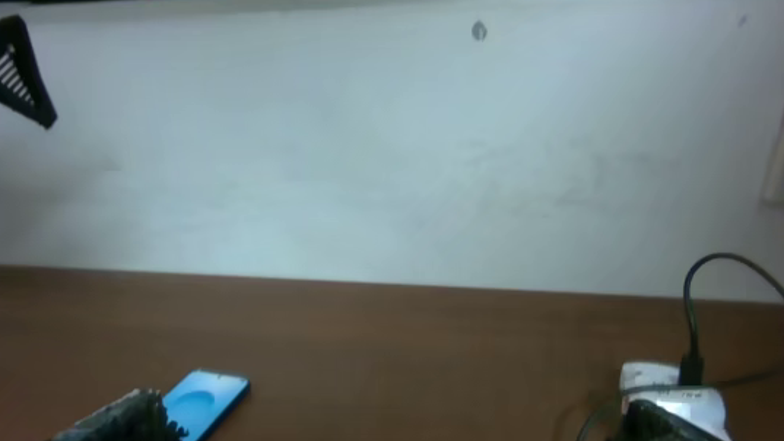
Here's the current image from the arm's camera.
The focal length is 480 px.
Prompt: For alignment with the socket located at (672, 393), is a left correction of the hand required?
Response: No

Prompt: how far forward along the tool axis is the socket located at (672, 393) relative to the finger tips
Measure in cm.
Response: 22.4

